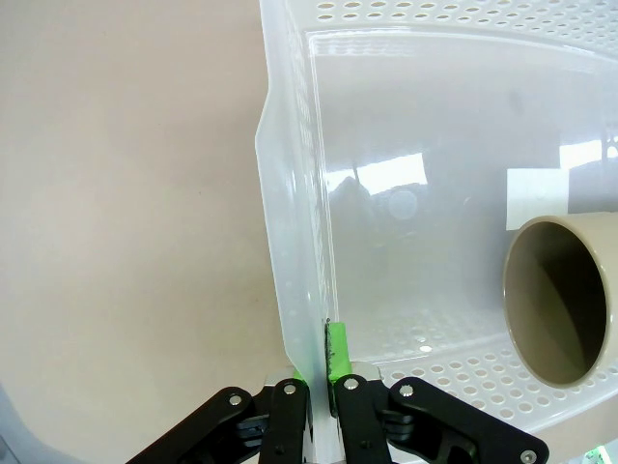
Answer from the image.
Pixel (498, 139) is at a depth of 17.3 cm.
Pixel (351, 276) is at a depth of 20.7 cm.
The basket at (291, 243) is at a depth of 10.7 cm.
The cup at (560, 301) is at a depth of 17.8 cm.
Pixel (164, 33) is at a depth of 18.5 cm.
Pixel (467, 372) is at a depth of 19.0 cm.
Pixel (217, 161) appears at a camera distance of 20.3 cm.
